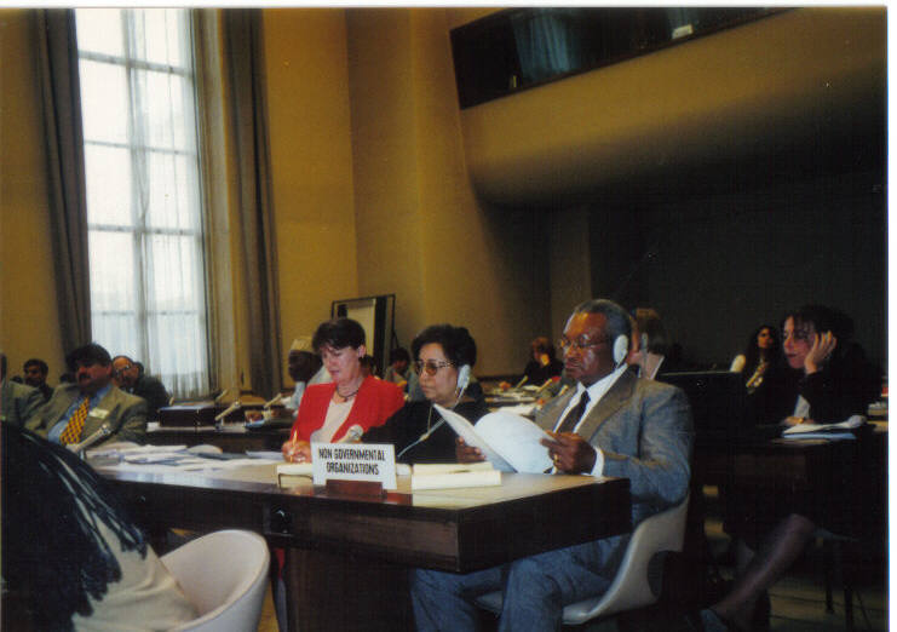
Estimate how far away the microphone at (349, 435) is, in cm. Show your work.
Opposite edges: (358, 424), (340, 443)
Real size parallel to the image plane ≈ 7.6 cm
Size in pixels = √((358 − 340)² + (443 − 424)²) = 26 px
Focal length ≈ 960 px
Distance from the camera = focal length × real size ÷ size in pixels = 960 × 7.6 ÷ 26 = 280.6 cm
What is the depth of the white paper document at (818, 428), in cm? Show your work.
Opposite edges: (781, 434), (865, 423)
Real size parallel to the image plane ≈ 29.4 cm
Size in pixels = √((865 − 781)² + (434 − 423)²) = 85 px
Distance from the camera = focal length × real size ÷ size in pixels = 960 × 29.4 ÷ 85 = 332.0 cm
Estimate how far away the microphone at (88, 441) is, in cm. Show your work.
Opposite edges: (70, 450), (110, 425)
Real size parallel to the image plane ≈ 15.7 cm
Size in pixels = √((110 − 70)² + (450 − 425)²) = 47 px
Distance from the camera = focal length × real size ÷ size in pixels = 960 × 15.7 ÷ 47 = 320.7 cm
